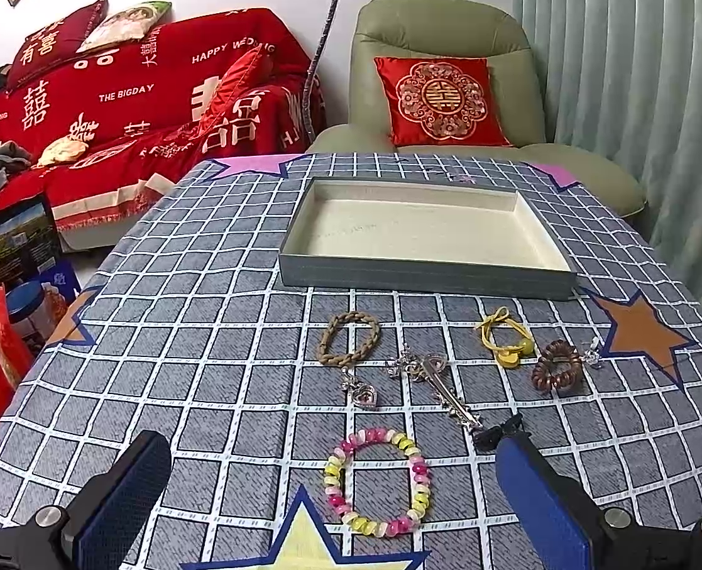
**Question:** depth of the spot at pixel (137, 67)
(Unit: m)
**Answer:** It's about 1.428 meters away.

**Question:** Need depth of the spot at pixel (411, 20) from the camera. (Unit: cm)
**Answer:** Roughly 125.6 centimeters.

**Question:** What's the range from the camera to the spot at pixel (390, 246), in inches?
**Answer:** Roughly 16.7 inches from the viewpoint.

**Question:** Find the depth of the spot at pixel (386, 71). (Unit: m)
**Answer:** Depth: 1.226 meters.

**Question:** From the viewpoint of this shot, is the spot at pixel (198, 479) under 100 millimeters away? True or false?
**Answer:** False.

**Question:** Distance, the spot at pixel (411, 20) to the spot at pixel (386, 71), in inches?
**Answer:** Approximately 12.2 inches.

